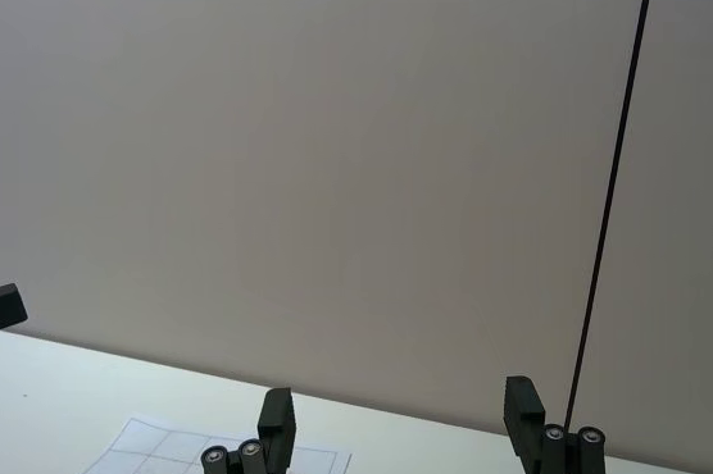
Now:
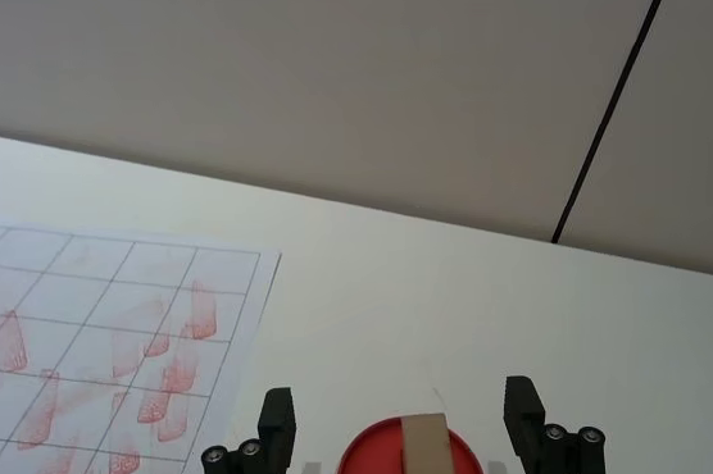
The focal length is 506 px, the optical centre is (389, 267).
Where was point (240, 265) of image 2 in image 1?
[322, 461]
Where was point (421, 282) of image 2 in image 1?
out of view
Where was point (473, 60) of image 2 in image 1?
[484, 316]
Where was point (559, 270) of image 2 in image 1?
hidden
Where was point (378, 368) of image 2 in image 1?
out of view
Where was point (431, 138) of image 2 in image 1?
[460, 367]
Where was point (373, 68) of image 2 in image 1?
[417, 322]
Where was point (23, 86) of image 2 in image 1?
[189, 333]
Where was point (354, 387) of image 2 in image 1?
out of view
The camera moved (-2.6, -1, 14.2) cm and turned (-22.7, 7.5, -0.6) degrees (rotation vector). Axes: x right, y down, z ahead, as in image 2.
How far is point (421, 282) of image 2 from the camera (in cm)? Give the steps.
In image 1: out of view, so can't triangulate
Depth ≈ 32.4 cm
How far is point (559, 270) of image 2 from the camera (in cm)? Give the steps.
In image 1: hidden, so can't triangulate
Depth ≈ 34.5 cm
